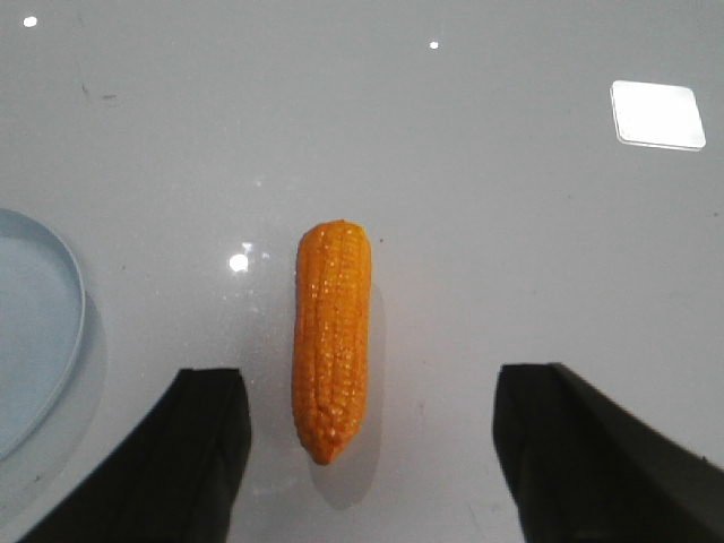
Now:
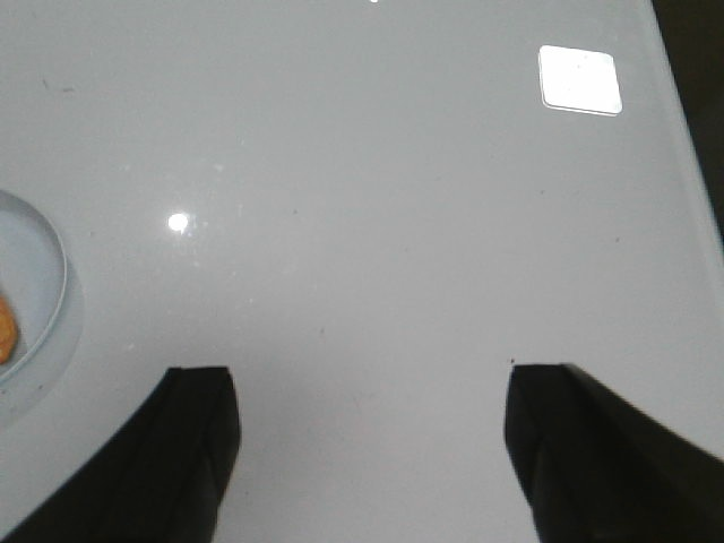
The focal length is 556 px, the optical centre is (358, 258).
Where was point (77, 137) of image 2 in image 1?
[115, 150]
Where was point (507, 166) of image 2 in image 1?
[661, 181]
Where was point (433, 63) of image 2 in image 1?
[550, 58]
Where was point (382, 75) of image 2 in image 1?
[486, 72]
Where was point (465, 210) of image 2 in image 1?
[610, 239]
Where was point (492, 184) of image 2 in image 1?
[644, 205]
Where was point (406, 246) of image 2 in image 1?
[533, 286]
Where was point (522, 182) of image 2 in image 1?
[684, 202]
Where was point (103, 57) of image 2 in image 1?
[152, 59]
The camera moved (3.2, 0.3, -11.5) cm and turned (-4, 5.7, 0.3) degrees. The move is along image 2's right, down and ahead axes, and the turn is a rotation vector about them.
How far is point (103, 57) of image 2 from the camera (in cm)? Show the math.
Match in image 1: (152, 59)
Lens distortion: small
Corrected for the turn = (152, 59) rotated by (4, -5.7, -0.3) degrees = (78, 5)
Shift in y = 5 − 57 = -52 px
Pixels from centre = 5 − 258 = -253 px
Depth = (focal length × move down − pixels from centre × move ahead) ÷ shift = (556 × 0.3 − (-253) × (-11.5)) ÷ (-52) = (166.8 − 2909.5) ÷ (-52) = -2742.7 ÷ (-52) = 52.7 cm
